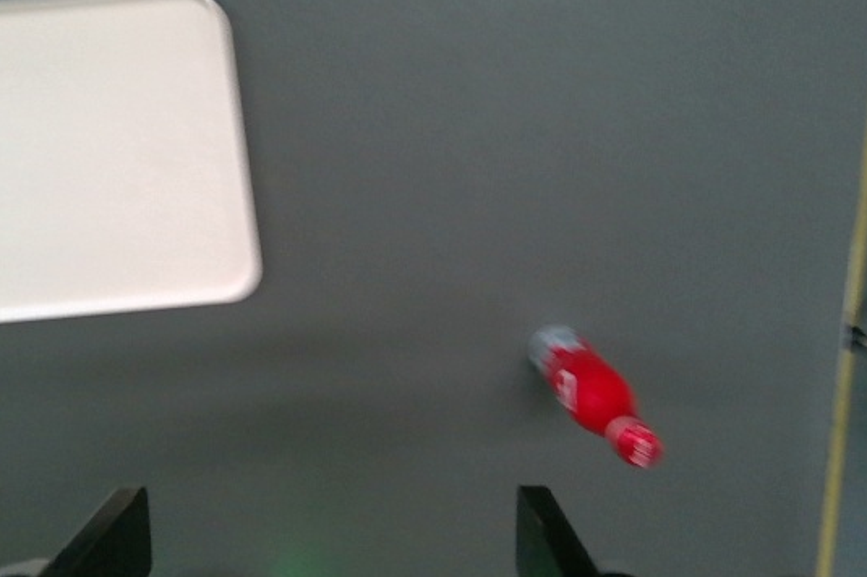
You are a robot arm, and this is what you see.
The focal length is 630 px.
Q: Relative to my fingertips, how far to the side is the bottle?
[A] 180 millimetres to the left
[B] 180 millimetres to the right
A: B
Q: Give the along-axis distance from the fingertip plane to the bottle.
[A] 335 millimetres
[B] 682 millimetres
A: A
